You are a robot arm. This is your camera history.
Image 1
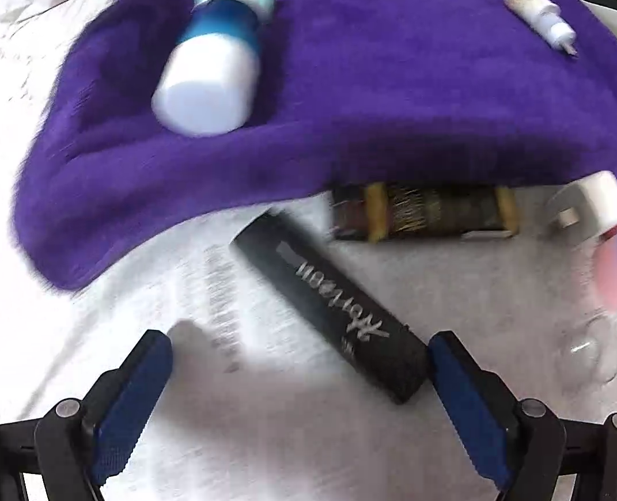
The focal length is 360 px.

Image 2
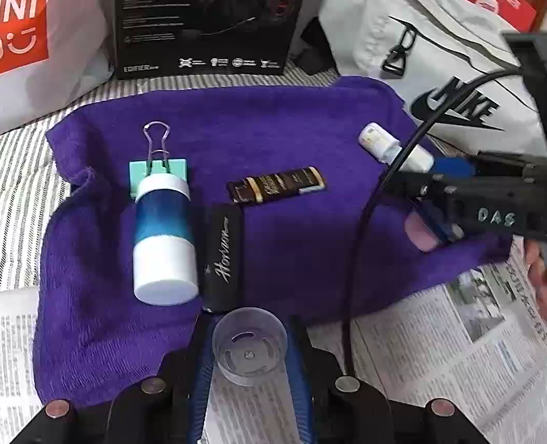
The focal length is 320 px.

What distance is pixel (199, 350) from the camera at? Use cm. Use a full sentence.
By my estimate, pixel (199, 350) is 9.0 cm from the camera.
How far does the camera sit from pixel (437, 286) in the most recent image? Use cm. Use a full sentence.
From where the picture was taken, pixel (437, 286) in the most recent image is about 23.7 cm away.
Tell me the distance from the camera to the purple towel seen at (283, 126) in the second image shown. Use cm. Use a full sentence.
In camera coordinates, the purple towel seen at (283, 126) in the second image shown has a depth of 30.3 cm.
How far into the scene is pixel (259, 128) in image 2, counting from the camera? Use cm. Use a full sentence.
Looking through the camera, pixel (259, 128) in image 2 is about 29.4 cm away.
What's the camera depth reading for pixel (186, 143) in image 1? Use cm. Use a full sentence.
Seen from the camera, pixel (186, 143) in image 1 lies at a depth of 10.2 cm.
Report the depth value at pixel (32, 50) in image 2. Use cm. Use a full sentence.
The depth of pixel (32, 50) in image 2 is 18.0 cm.
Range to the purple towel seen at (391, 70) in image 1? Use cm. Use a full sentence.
The purple towel seen at (391, 70) in image 1 lies at roughly 15.6 cm from the camera.
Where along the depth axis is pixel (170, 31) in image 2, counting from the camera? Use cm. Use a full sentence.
Pixel (170, 31) in image 2 sits 29.2 cm from the camera.
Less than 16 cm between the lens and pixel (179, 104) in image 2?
No
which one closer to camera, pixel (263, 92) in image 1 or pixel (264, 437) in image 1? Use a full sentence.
Out of pixel (263, 92) in image 1 and pixel (264, 437) in image 1, closest to the camera is pixel (264, 437) in image 1.
